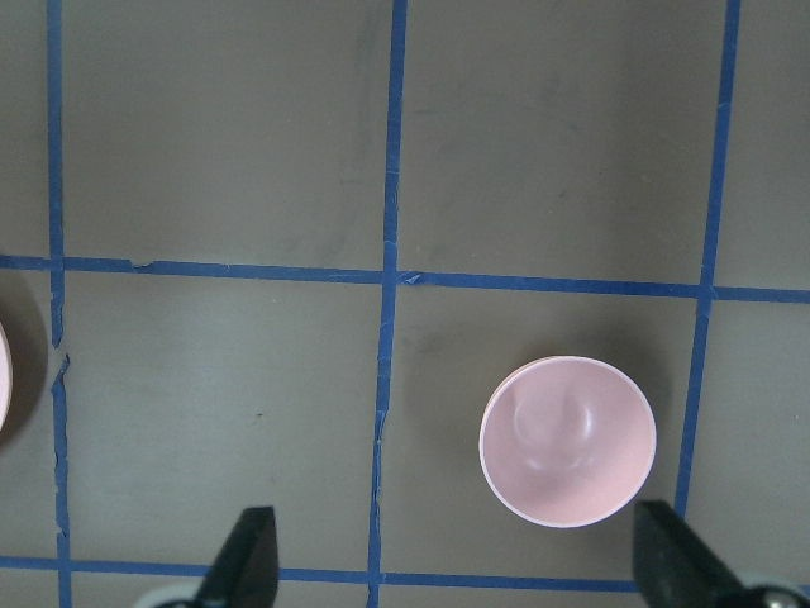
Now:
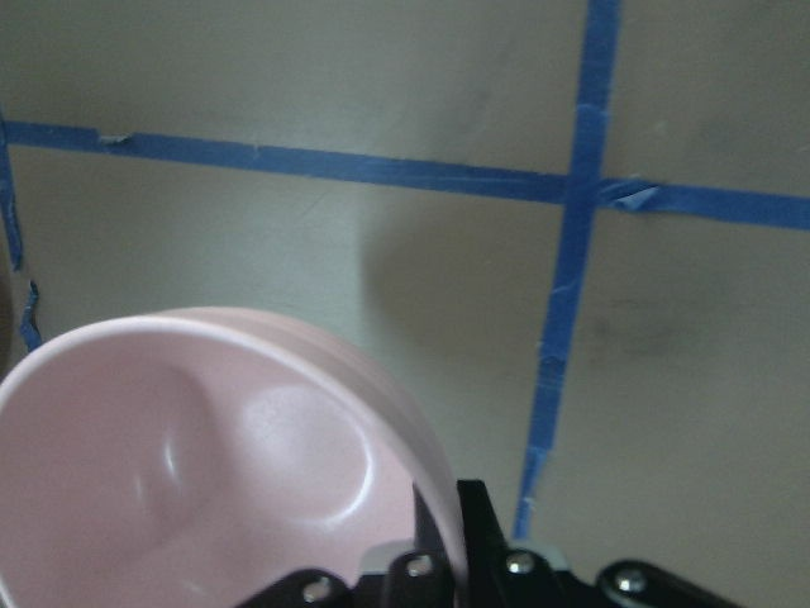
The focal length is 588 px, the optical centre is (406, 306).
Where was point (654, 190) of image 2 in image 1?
[419, 275]
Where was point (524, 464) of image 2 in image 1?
[377, 421]
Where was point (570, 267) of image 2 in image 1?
[388, 313]
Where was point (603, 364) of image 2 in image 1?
[409, 359]
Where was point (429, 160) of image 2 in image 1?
[319, 267]
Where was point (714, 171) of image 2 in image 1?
[441, 266]
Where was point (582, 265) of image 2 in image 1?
[394, 311]
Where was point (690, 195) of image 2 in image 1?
[434, 276]
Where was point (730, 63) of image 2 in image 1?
[440, 224]
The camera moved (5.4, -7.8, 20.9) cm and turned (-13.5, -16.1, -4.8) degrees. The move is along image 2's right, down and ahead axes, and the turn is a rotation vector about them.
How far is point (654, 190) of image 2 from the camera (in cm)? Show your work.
Match in image 1: (419, 275)
Lens distortion: small
Without the rotation = (419, 275) rotated by (13.5, 16.1, 4.8) degrees = (604, 134)
Shift in y = 134 - 190 = -56 px
Pixels from centre = 134 - 306 = -172 px
Depth = (focal length * move down - pixels from centre * move ahead) / shift = (588 * (-7.8) - (-172) * 20.9) / (-56) = (-4586.4 - (-3594.8)) / (-56) = -991.6 / (-56) = 17.7 cm
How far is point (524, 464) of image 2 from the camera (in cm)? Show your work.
Match in image 1: (377, 421)
Lens distortion: small
Without the rotation = (377, 421) rotated by (13.5, 16.1, 4.8) degrees = (541, 286)
Shift in y = 286 - 464 = -178 px
Pixels from centre = 286 - 306 = -20 px
Depth = (focal length * move down - pixels from centre * move ahead) / shift = (588 * (-7.8) - (-20) * 20.9) / (-178) = (-4586.4 - (-418)) / (-178) = -4168.4 / (-178) = 23.4 cm
